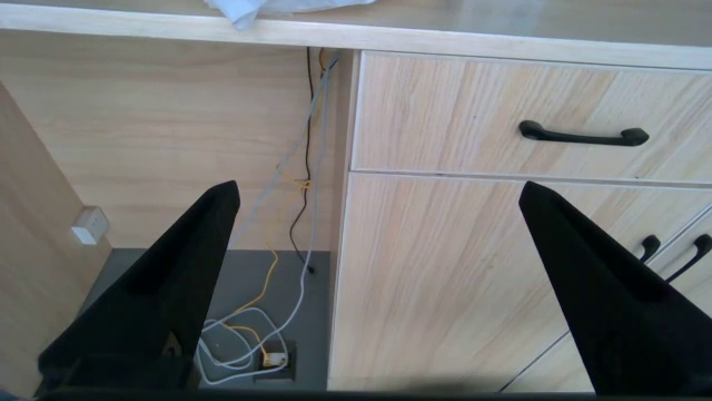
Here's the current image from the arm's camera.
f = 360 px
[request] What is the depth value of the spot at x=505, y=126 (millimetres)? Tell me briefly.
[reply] About 358 mm.
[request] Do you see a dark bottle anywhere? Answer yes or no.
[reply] no
